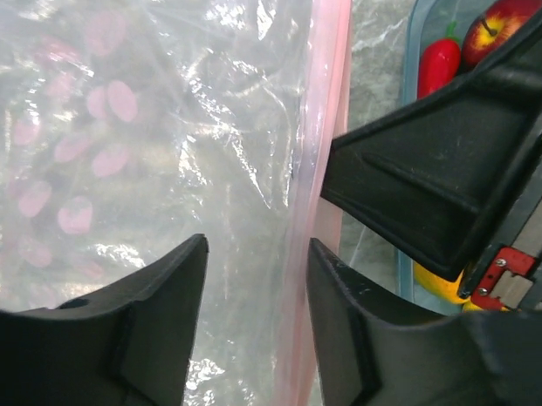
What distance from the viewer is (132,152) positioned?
0.991 ft

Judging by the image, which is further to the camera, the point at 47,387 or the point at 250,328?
the point at 250,328

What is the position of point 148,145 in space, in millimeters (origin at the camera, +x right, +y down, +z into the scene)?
(-109, -52, 303)

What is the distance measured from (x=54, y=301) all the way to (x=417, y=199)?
31.3 cm

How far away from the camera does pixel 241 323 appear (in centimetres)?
31.3

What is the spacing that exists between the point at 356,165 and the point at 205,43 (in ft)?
0.765

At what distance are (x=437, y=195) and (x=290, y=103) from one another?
0.221 metres

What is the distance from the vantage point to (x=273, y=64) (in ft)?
1.027

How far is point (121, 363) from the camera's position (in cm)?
6.5

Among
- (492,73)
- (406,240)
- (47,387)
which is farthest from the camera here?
(406,240)

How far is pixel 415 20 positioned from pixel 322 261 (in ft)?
0.723

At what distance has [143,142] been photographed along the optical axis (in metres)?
0.303

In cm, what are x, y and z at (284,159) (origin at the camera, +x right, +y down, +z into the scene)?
(1.2, -4.0, 31.5)

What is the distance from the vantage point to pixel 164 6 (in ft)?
0.993

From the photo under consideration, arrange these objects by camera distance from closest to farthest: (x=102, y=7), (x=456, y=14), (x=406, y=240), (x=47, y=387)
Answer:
(x=47, y=387)
(x=406, y=240)
(x=102, y=7)
(x=456, y=14)

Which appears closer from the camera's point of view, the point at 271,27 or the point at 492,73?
the point at 492,73

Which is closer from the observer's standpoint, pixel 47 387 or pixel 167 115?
pixel 47 387

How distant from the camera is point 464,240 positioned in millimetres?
110

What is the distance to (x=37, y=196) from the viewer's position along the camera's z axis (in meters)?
0.295

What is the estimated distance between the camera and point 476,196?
110 mm

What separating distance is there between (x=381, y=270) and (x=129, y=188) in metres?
0.245

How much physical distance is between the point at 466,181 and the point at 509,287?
0.117ft

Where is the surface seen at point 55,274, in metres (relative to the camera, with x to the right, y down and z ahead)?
(-0.190, 0.063, 0.297)
